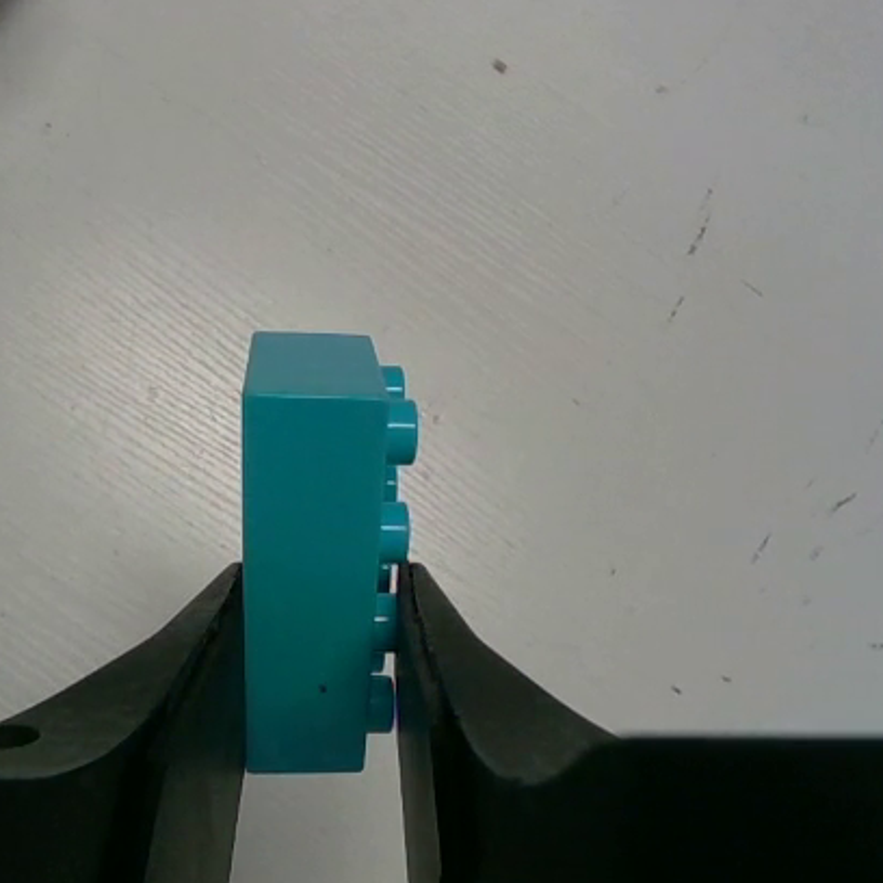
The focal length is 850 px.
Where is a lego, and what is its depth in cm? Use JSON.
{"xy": [330, 420], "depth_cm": 11.1}
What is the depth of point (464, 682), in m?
0.09
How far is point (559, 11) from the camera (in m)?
0.37
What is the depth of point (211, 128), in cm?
33.5
